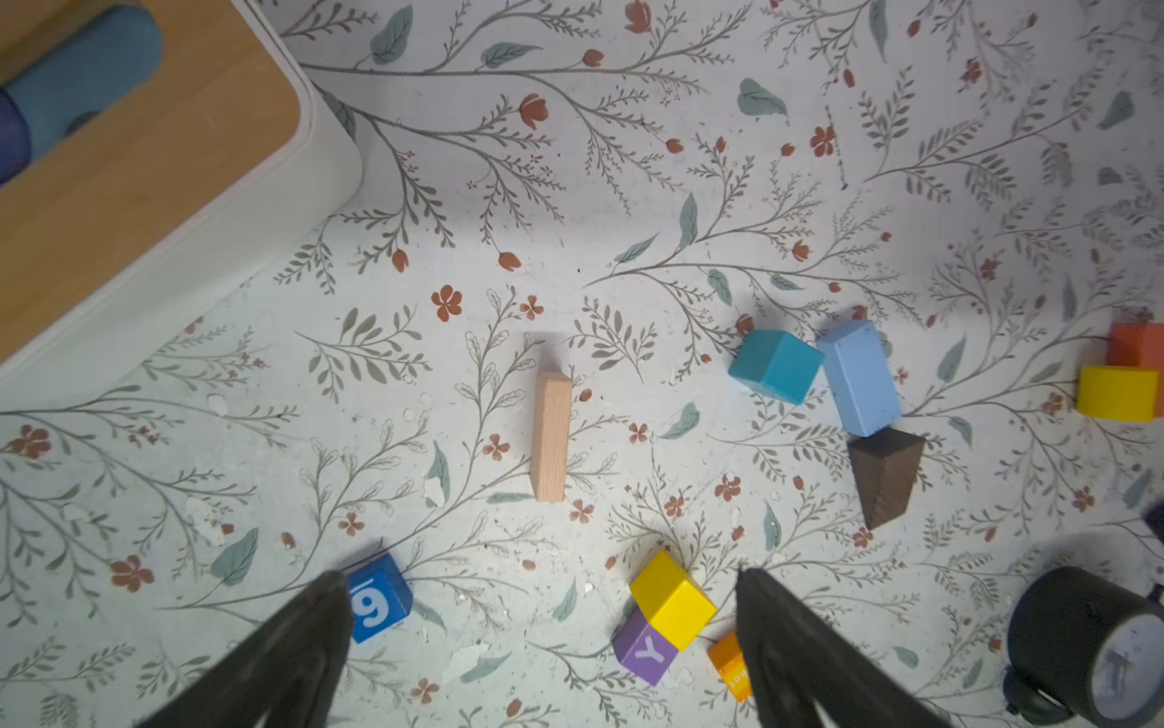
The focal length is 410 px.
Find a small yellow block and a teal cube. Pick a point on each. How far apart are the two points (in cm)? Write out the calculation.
Small yellow block: pixel (676, 608), depth ≈ 22.2 cm
Teal cube: pixel (778, 362), depth ≈ 21.8 cm
Offset in the image plane ≈ 13.6 cm
Depth offset = 22.2 - 21.8 = 0.4 cm
Straight-line distance = √(offset in the image plane² + depth offset²) = √(13.6² + 0.4²) = 13.6 cm
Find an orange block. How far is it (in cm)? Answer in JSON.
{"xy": [725, 656], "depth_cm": 25.3}
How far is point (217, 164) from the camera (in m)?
0.15
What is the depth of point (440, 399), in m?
0.22
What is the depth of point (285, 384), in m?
0.21
